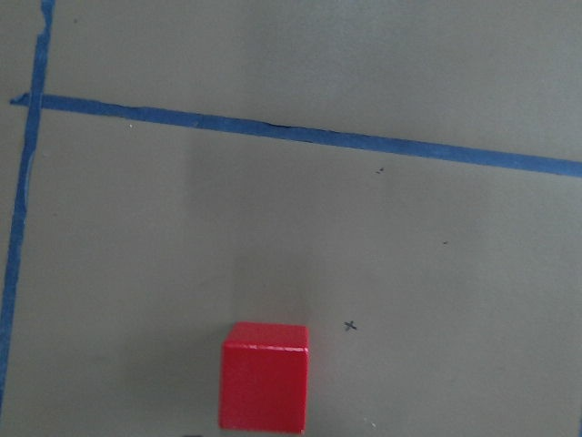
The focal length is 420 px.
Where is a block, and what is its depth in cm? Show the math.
Location: (265, 355)
Endpoints: (221, 375), (307, 379)
Size in pixels = √((307 − 221)² + (379 − 375)²) = 86 px
Actual size ≈ 4.9 cm
Distance = focal length × actual size / size in pixels = 420 × 4.9 / 86 = 23.9 cm
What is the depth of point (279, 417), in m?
0.240
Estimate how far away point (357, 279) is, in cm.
28.6
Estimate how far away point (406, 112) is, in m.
0.283
